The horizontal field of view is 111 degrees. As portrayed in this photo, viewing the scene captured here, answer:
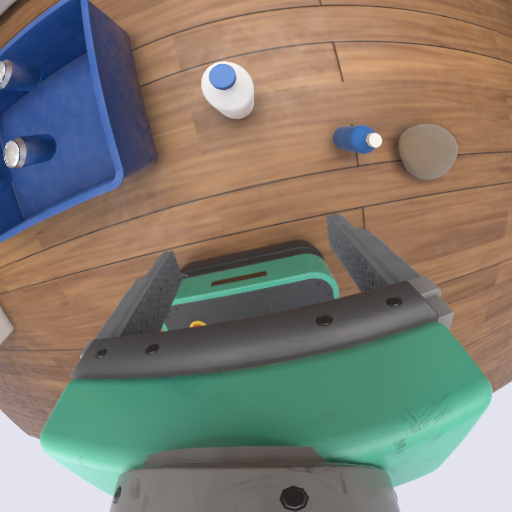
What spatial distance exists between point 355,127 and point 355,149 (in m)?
0.054

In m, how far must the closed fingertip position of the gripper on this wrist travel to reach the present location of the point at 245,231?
0.629

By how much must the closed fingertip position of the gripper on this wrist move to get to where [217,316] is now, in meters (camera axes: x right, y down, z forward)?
(-0.092, 0.155, 0.449)

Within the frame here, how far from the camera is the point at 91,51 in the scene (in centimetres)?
34.0

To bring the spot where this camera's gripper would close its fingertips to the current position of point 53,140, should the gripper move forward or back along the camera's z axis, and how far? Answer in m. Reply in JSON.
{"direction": "forward", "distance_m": 0.214}

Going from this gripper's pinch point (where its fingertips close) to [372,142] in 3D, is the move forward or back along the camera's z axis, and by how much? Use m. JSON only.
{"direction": "forward", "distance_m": 0.305}

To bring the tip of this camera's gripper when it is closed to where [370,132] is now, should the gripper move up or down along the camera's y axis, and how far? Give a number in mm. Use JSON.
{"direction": "up", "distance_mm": 273}

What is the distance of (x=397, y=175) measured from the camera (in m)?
0.730

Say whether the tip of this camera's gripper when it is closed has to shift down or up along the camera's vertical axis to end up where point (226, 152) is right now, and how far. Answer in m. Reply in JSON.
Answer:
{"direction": "up", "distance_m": 0.288}

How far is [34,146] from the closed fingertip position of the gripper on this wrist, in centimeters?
49.1

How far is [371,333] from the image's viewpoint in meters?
0.058

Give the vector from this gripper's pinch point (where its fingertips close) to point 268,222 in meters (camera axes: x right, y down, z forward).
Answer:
(0.041, -0.096, 0.613)

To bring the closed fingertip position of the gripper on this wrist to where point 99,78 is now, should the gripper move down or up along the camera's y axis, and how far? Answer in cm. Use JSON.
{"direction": "up", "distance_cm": 34.1}

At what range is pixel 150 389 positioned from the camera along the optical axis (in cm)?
5.6

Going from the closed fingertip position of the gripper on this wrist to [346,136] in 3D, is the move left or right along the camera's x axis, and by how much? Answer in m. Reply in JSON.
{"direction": "right", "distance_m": 0.224}

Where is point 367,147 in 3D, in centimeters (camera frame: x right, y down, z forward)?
(25.3, -24.6, 52.8)

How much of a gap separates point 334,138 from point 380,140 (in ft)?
0.664

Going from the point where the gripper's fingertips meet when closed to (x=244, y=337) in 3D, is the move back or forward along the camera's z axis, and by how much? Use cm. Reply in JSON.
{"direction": "back", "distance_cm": 11.7}

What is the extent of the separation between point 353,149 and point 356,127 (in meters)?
0.056

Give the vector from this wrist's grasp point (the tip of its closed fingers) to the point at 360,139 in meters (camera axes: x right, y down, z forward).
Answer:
(0.239, -0.257, 0.338)
